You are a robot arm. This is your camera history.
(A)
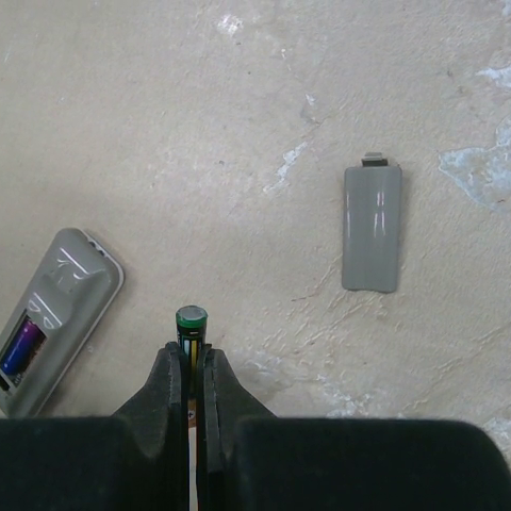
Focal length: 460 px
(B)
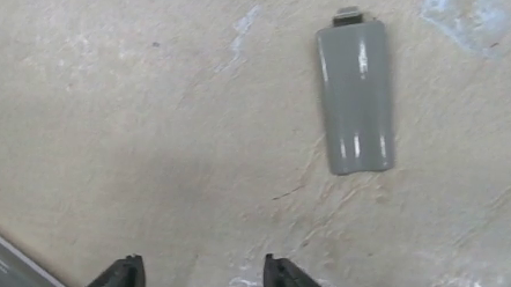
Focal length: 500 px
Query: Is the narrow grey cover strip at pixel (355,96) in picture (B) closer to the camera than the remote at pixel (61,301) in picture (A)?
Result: yes
